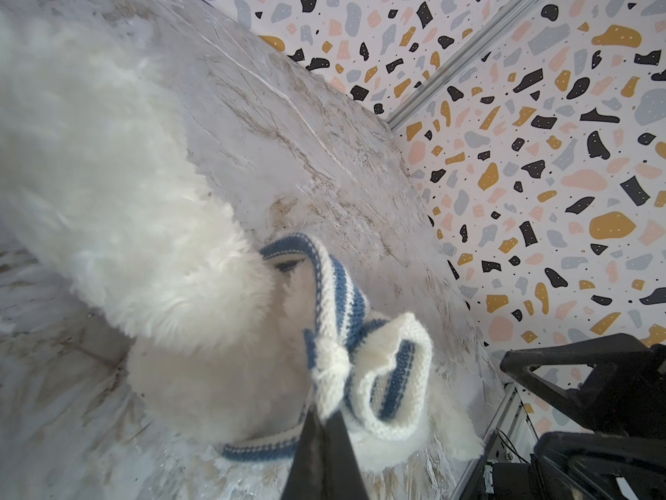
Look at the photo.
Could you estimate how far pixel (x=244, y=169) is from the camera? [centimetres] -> About 33.2 cm
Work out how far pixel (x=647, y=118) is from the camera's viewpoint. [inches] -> About 22.8 in
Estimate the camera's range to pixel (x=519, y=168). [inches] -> About 27.4 in
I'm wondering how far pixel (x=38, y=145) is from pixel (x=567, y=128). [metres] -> About 0.851 m
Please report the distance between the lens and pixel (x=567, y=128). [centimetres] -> About 64.7 cm
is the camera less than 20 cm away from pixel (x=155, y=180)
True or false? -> True
